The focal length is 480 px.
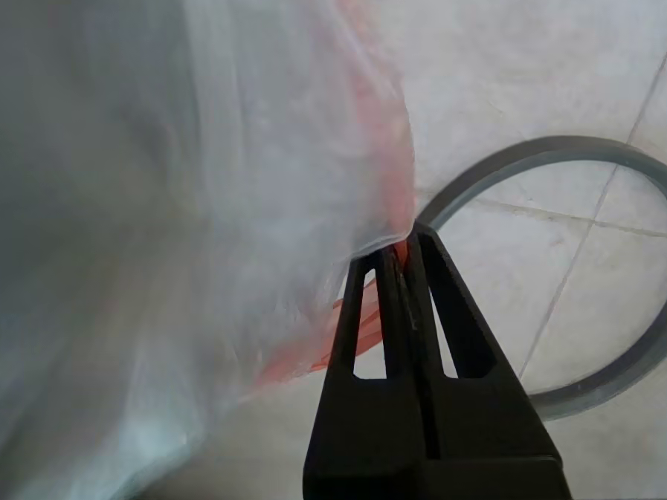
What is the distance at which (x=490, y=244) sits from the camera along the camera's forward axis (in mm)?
360

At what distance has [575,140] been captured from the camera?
320 mm

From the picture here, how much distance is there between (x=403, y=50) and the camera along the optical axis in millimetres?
293

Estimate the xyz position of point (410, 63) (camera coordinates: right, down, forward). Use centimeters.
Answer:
(4.8, -11.6, 29.7)

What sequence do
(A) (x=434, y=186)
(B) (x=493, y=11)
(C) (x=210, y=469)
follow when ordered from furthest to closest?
(C) (x=210, y=469), (A) (x=434, y=186), (B) (x=493, y=11)

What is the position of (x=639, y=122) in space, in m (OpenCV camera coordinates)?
(0.209, -0.087, 0.316)

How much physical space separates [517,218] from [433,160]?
0.081 meters

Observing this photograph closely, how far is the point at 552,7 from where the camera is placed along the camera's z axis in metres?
0.280

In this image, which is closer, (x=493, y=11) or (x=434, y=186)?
(x=493, y=11)

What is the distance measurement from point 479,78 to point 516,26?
0.036 m

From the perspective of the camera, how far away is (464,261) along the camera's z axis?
0.368 metres

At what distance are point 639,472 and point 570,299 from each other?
0.806 feet

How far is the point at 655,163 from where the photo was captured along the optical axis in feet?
1.071

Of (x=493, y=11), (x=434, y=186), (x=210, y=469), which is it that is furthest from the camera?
(x=210, y=469)

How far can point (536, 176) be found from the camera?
333mm

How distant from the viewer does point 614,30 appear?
287mm

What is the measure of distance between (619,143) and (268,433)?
377 millimetres

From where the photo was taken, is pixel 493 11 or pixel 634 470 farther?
pixel 634 470

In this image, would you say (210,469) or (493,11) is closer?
(493,11)

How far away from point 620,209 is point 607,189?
0.021 meters

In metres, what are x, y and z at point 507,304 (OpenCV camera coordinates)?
(0.142, 0.045, 0.388)

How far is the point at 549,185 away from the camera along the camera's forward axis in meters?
0.337

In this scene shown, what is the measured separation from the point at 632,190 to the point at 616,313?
0.371 ft
